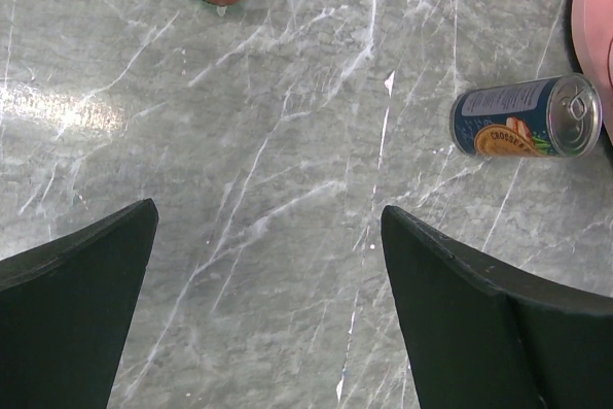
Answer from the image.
Would the hand remain short of the can at (x=541, y=117) following a 3 in forward move along its axis? Reply YES or NO. Answer: YES
Quick one: lateral offset from the jaws to the can at (x=541, y=117) in inches? Digits only. Positive means left. Answer: -8.8
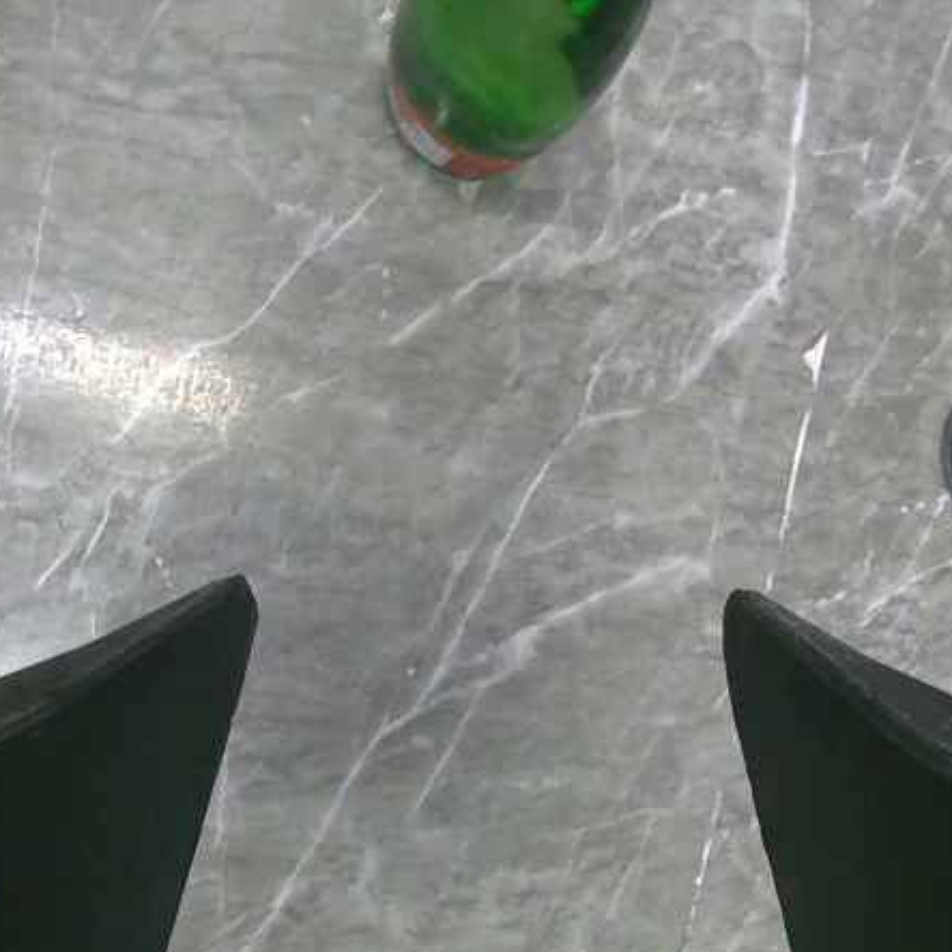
Would the hand remain short of the green bottle at (x=499, y=63) following a 10 in forward move along its axis? Reply YES or NO. Answer: NO
